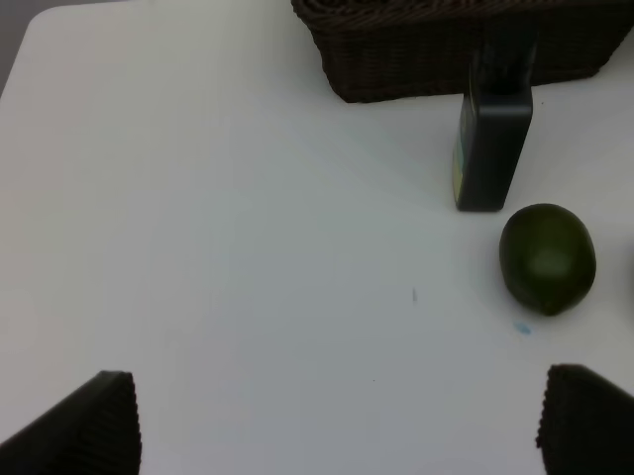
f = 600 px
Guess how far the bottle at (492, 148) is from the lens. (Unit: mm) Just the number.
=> 389
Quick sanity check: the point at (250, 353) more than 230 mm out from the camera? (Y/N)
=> Y
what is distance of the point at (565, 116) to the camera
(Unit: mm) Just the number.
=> 499
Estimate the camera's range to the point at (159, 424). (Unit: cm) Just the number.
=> 36
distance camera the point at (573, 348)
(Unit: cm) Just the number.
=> 38
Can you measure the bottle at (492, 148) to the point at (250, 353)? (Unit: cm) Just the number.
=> 20
